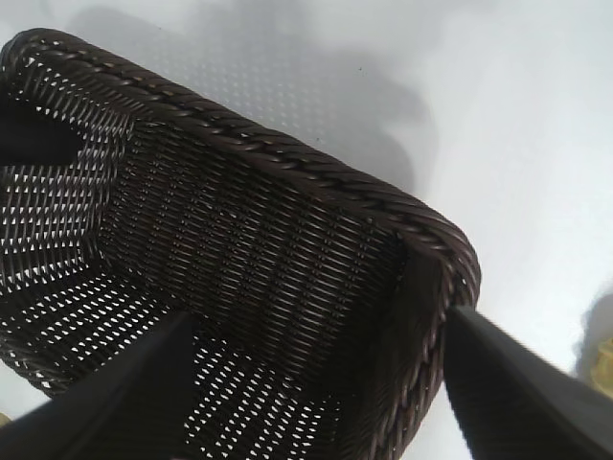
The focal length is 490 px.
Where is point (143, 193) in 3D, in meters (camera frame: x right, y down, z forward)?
(-0.127, -0.020, 0.376)

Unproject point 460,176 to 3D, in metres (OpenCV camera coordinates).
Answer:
(0.100, -0.028, 0.328)

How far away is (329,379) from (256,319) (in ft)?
0.21

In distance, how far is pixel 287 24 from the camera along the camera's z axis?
354 millimetres

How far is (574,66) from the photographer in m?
0.31

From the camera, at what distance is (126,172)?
380 millimetres

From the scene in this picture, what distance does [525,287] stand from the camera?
1.038ft

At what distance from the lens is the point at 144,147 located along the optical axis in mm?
377

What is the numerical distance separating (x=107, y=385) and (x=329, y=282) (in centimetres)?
25.7

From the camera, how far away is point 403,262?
0.33 meters

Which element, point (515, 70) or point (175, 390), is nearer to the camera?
point (175, 390)

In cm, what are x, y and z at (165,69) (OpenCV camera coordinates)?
(-10.9, -11.3, 37.3)

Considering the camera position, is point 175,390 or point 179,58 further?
point 179,58

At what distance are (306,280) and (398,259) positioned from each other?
0.211ft

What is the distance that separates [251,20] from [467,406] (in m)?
0.32

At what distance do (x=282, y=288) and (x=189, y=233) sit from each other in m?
0.08

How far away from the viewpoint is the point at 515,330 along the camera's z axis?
1.040ft

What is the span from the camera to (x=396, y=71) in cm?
34.0

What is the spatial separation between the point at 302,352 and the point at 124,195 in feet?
0.59

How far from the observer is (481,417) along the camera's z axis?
10.1 cm
